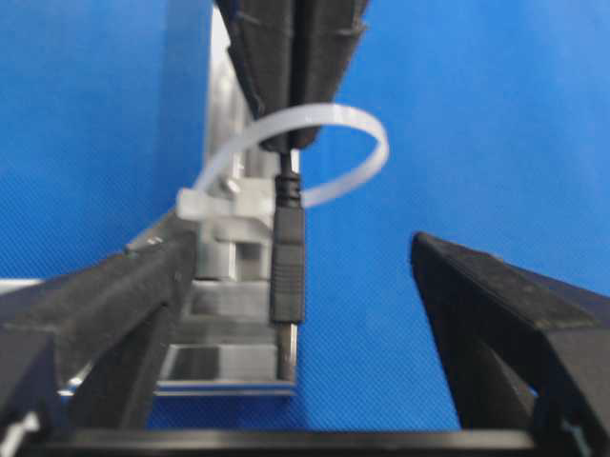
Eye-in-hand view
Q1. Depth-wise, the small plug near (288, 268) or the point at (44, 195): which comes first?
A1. The small plug near (288, 268).

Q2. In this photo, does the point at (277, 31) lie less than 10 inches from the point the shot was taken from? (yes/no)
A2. Yes.

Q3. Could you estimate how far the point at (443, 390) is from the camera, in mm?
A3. 189 millimeters or so.

